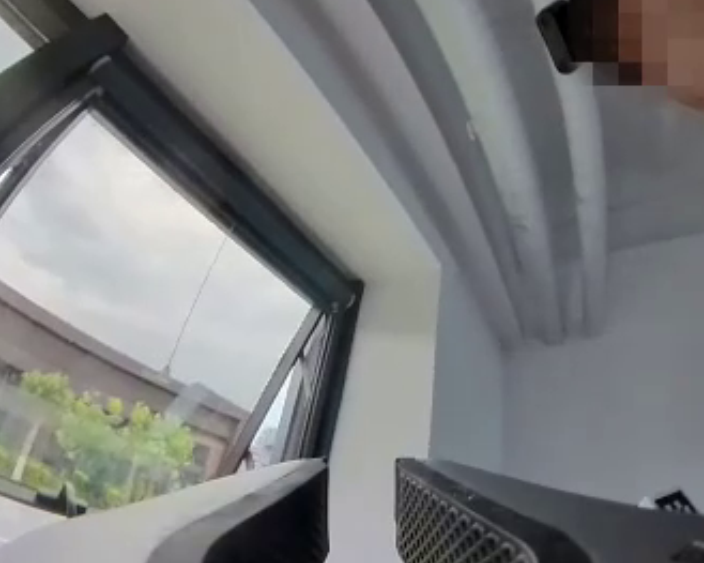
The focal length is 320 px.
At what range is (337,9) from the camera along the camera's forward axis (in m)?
0.619

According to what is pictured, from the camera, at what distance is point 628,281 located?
4.762ft

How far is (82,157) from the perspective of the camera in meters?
0.535

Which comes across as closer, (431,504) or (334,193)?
(431,504)

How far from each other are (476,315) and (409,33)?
3.359 feet

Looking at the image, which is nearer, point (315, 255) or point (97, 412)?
point (97, 412)

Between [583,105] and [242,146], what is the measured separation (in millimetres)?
820

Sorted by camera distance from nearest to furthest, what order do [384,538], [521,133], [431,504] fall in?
[431,504] < [384,538] < [521,133]

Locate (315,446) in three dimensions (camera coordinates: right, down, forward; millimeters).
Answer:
(-90, 396, 718)

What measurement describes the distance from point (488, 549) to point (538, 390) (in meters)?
1.713

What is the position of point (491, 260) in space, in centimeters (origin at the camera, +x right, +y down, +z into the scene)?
(53.0, -8.7, 117.7)

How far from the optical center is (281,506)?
0.076 metres

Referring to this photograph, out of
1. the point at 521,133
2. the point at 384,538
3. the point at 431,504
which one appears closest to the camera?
the point at 431,504

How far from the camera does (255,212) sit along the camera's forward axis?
2.420 feet

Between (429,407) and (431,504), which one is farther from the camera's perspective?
(429,407)

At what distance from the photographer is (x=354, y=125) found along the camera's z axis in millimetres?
647

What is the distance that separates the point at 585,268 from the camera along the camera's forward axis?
1088 mm

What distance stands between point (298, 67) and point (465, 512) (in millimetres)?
654

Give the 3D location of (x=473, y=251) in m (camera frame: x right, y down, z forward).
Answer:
(0.452, -0.115, 1.158)

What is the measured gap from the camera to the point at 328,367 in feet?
2.735

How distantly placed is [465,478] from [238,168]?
0.782m

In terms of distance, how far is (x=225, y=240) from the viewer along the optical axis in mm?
790

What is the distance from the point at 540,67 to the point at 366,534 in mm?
1180
